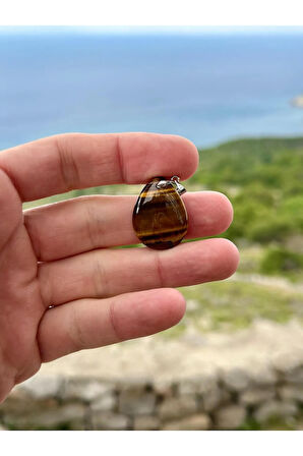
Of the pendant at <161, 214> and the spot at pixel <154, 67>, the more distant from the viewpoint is the spot at pixel <154, 67>.
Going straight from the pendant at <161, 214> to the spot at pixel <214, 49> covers 6 inches.
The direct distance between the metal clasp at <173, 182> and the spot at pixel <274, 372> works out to 6 inches.
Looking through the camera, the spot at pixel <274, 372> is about 16 inches away.
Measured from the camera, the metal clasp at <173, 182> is 12 inches away.
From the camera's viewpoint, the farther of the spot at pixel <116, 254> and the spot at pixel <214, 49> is the spot at pixel <214, 49>.
